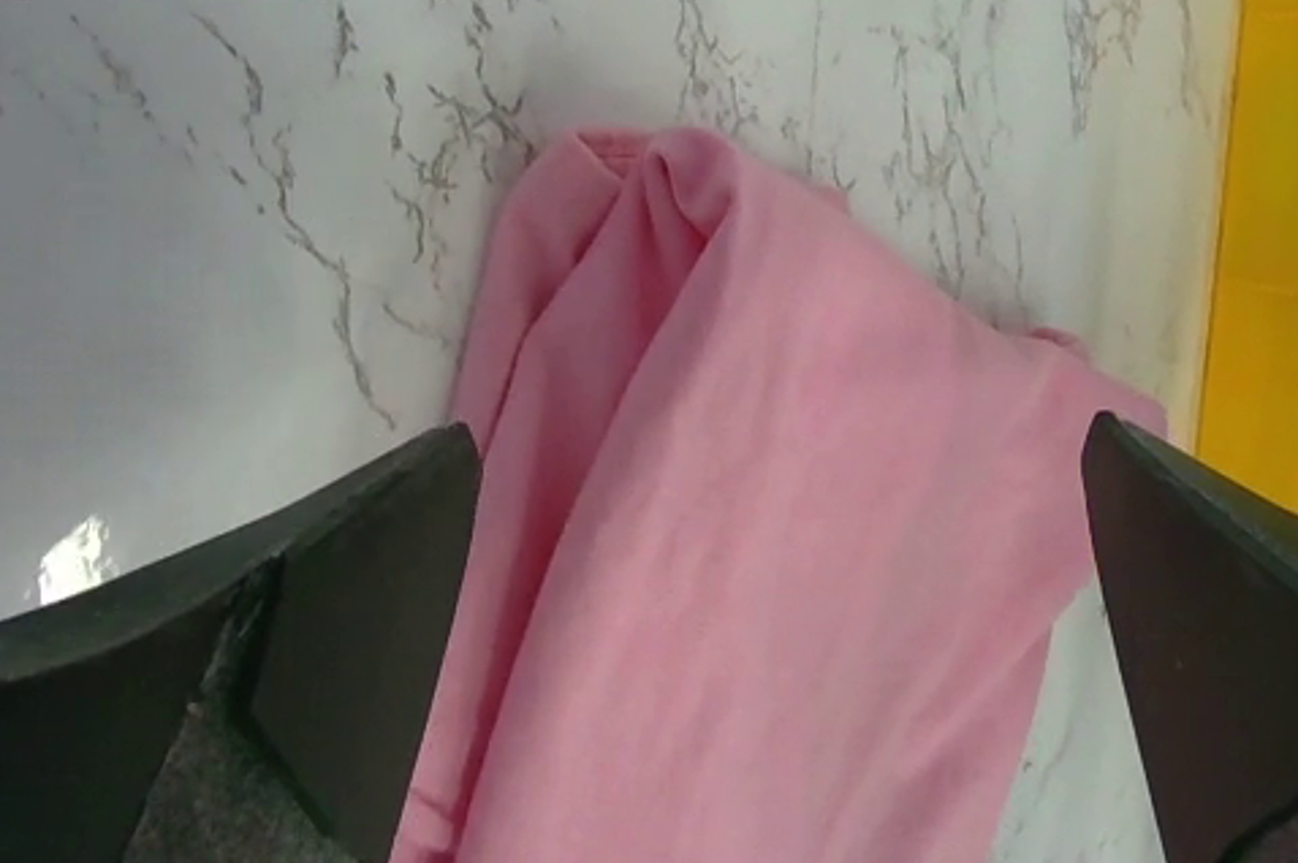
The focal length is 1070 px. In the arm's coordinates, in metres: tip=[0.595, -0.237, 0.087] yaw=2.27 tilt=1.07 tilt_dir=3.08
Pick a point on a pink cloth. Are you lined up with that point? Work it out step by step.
Pink cloth: pixel (780, 557)
Going straight down, the gripper lands at: (516, 380)
Error right in the image ≈ 0.052 m
Error up in the image ≈ -0.046 m
Image right, in the arm's axes = (cos(yaw), sin(yaw)) = (cos(2.27), sin(2.27)) = (-0.644, 0.765)
Image up, in the arm's axes = (-sin(yaw), cos(yaw)) = (-0.765, -0.644)
Move = error right × image right + error up × image up = 0.052 × (-0.644, 0.765) + (-0.046) × (-0.765, -0.644) = (0.002, 0.069) m
Target = tip + move = (0.595, -0.237) + (0.002, 0.069) = (0.597, -0.168) m
Distance to move = √(0.002² + 0.069²) = 0.069 m
Lined up (within 0.02 m)? 0.069 ≥ 0.02, so no
